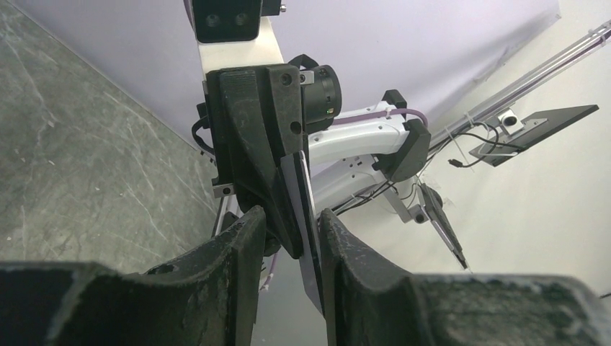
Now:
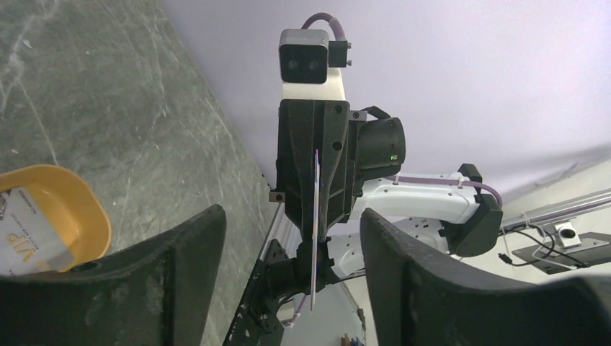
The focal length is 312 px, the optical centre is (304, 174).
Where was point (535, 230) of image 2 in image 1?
[481, 126]
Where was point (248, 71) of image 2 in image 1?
[144, 48]
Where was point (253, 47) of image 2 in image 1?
[138, 20]
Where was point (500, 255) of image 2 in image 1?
[450, 161]
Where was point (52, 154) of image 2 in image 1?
out of view
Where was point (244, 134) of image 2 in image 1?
[168, 116]
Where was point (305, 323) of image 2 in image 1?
[282, 280]
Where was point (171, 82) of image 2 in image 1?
[50, 87]
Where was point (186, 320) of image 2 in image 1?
on the gripper
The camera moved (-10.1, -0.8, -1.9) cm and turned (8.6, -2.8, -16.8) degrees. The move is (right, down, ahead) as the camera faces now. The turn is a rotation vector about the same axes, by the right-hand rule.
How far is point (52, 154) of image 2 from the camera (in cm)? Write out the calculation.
In image 1: out of view, so can't triangulate
Estimated depth ≈ 33.0 cm
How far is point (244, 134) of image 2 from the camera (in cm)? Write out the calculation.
In image 1: (168, 116)
Lens distortion: small
With the camera's turn undone = (168, 116) rotated by (-8.6, 2.8, 16.8) degrees = (203, 131)
Shift in x = 203 - 244 = -41 px
Pixels from centre = 203 - 304 = -101 px
Depth = (focal length * move right - pixels from centre * move ahead) / shift = (312 * (-10.1) - (-101) * (-1.9)) / (-41) = (-3151.2 - 191.9) / (-41) = -3343.1 / (-41) = 81.5 cm
